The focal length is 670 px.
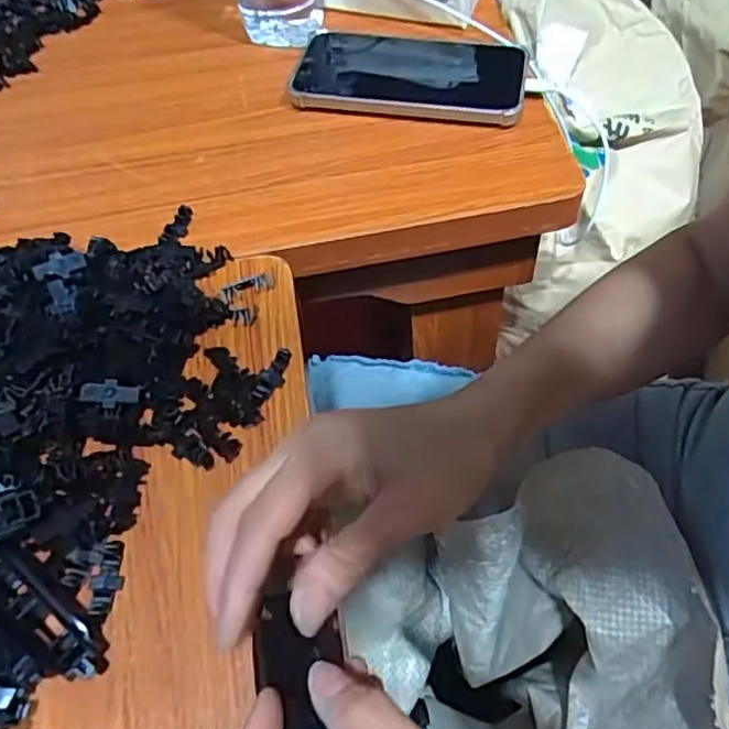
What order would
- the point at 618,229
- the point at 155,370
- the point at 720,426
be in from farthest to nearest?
the point at 618,229 > the point at 720,426 > the point at 155,370

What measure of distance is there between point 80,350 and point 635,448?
13.09 inches

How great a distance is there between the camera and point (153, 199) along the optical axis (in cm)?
44.5

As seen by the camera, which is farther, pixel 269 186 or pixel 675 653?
pixel 269 186

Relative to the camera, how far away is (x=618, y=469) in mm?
373

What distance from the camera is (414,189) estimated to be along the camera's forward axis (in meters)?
0.435

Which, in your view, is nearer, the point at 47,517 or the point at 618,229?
the point at 47,517

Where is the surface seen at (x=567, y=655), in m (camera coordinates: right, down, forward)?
(0.189, 0.266, 0.625)

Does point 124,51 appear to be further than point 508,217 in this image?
Yes

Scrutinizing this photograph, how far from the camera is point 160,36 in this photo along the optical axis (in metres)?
0.538

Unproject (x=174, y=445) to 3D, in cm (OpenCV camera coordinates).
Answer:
(-9.4, 3.9, 35.1)

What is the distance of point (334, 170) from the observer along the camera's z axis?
44.9 centimetres

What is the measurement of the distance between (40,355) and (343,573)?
0.199m

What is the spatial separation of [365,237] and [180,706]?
265mm

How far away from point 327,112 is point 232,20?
147 mm

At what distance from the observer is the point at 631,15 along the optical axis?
0.667 metres

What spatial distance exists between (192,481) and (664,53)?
648mm

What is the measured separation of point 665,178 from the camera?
0.628 m

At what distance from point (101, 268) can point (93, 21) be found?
12.14 inches

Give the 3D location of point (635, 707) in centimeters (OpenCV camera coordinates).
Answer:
(17.4, 21.7, 43.2)

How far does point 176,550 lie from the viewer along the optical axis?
0.331 metres

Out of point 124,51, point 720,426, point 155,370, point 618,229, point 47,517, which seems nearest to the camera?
point 47,517

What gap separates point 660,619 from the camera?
402 millimetres
